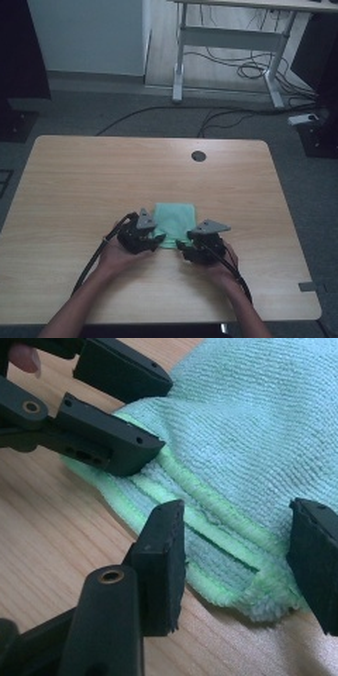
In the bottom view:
Q: Need the camera-distance difference: the surface at (85, 392) minus the surface at (220, 452). Report lengths in cm.
A: 7.6 cm
Q: Need the camera-distance difference: the surface at (26, 358) minus the surface at (3, 426). Report lengths in cm.
A: 3.5 cm
Q: From where this photo was taken, how far away is the surface at (182, 626)? Report lengths in cm.
A: 10.4 cm
